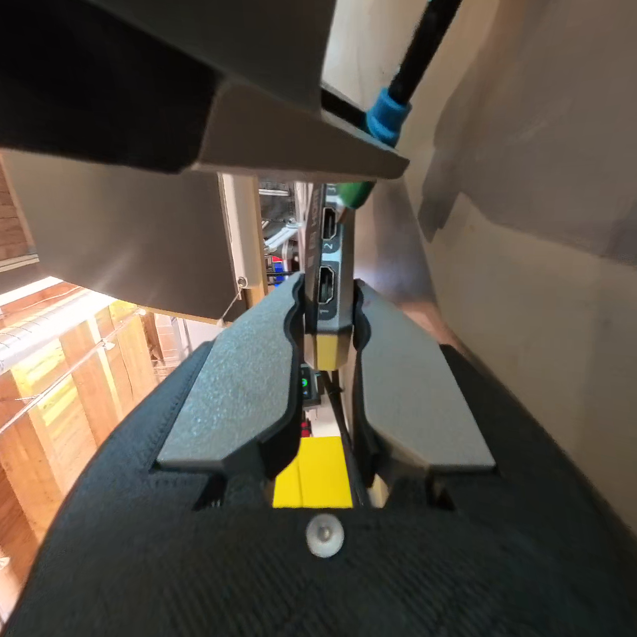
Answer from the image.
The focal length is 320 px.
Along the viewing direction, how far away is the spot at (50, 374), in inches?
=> 149.3 in
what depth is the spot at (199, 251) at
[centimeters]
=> 38.0 cm
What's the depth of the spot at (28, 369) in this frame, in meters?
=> 3.439 m
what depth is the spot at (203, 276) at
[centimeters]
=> 39.5 cm
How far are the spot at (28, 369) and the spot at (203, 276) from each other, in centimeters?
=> 419.8 cm
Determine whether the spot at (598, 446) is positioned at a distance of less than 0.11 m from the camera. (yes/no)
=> yes
